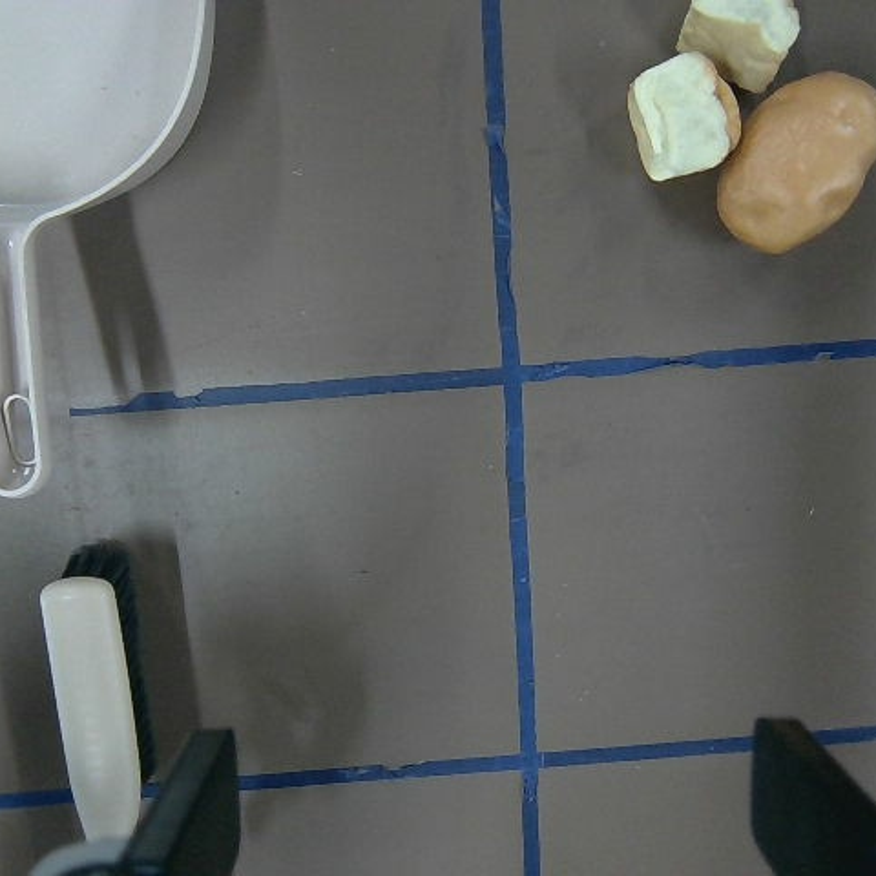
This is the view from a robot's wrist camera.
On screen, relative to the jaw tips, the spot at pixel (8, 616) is higher.
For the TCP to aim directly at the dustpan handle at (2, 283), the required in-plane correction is 8 in left and 4 in up.
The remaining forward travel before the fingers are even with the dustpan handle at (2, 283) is 10 in.
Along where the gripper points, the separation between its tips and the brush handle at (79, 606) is 11 in.
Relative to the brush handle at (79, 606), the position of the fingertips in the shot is lower.
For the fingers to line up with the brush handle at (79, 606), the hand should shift 8 in left.
